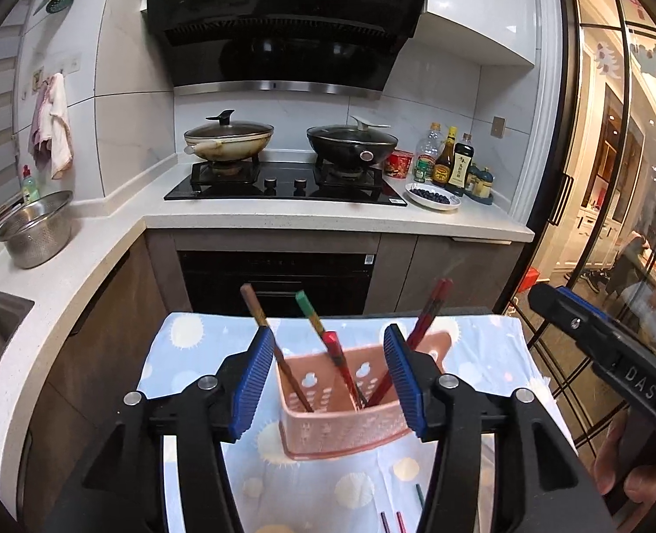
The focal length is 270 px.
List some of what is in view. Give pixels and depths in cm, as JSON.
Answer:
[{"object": "pink basket", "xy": [343, 417], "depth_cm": 18.9}]

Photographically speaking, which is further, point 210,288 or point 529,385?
point 210,288

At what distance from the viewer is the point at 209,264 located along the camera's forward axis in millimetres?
738

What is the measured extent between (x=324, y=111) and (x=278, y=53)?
342 millimetres

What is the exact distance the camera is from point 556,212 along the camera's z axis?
0.768 metres

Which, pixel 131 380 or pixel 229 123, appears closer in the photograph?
pixel 131 380

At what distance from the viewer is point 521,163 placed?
81.6cm

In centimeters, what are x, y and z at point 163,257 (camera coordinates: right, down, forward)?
(-48.9, -2.4, 69.4)

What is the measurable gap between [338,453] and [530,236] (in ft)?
3.246

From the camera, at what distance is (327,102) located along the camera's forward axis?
1010 millimetres

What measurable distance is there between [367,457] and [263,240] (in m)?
0.580

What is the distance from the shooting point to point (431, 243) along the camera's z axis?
0.783 meters

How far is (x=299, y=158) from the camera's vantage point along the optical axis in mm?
1114

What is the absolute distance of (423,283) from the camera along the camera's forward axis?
879 mm

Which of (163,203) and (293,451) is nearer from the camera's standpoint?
(293,451)

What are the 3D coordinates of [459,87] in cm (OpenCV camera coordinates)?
(64.9, -87.3, 99.2)

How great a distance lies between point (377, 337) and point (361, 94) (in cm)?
99.2

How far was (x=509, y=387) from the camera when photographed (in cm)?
35.7
